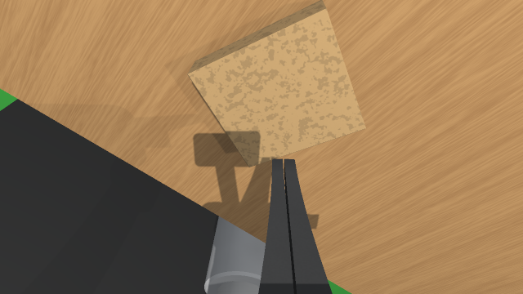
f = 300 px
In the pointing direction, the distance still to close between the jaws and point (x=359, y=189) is 6 centimetres.
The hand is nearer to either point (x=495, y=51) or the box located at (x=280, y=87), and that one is the box.
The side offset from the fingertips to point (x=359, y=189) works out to 8 centimetres to the right.
